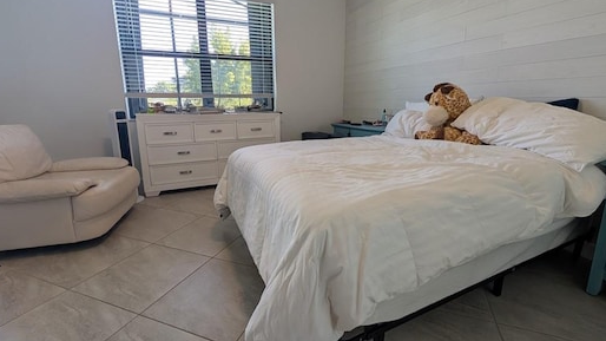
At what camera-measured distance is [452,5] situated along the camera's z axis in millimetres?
2216

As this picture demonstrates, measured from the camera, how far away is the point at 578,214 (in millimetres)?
1183

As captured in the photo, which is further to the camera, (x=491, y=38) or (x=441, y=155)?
(x=491, y=38)

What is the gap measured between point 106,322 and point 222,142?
204cm

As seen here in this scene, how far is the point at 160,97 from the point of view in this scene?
305 cm

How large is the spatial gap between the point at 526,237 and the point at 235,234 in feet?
5.62

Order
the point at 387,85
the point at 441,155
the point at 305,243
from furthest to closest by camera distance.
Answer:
the point at 387,85
the point at 441,155
the point at 305,243

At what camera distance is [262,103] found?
3.59 metres

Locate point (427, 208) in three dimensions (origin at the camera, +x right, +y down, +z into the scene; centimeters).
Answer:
(40, 12, 86)

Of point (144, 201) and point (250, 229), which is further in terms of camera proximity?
point (144, 201)

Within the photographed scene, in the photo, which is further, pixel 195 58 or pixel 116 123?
pixel 195 58

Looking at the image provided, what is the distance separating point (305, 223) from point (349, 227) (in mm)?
124

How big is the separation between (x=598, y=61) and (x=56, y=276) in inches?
130

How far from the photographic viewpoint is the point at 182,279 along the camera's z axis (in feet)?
5.04

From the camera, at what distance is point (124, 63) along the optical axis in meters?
2.87

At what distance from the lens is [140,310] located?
1.31 meters

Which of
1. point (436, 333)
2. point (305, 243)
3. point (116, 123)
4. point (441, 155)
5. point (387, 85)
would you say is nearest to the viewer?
point (305, 243)

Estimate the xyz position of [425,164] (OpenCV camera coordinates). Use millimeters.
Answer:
(572, -31, 1249)

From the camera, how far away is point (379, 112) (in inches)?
128

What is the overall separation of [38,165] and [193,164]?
1.20 meters

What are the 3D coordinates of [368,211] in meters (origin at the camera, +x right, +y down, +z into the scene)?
(0.19, 0.12, 0.80)

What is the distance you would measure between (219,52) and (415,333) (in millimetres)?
3313

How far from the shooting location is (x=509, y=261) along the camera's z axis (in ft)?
3.98
